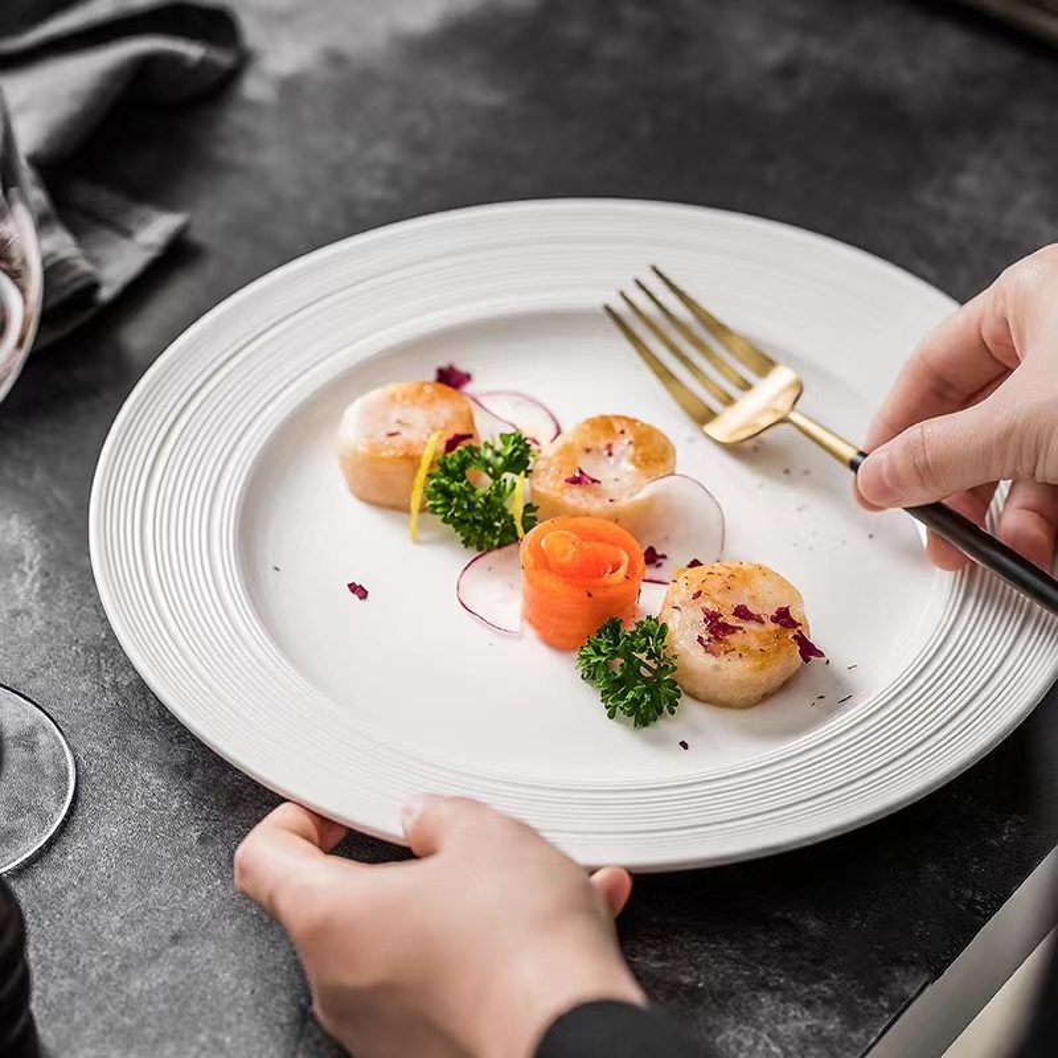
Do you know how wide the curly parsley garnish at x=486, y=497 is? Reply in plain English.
Something like 3.3cm.
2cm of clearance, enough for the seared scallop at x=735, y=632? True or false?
False.
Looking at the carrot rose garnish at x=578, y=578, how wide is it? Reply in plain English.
Probably around 3.7cm.
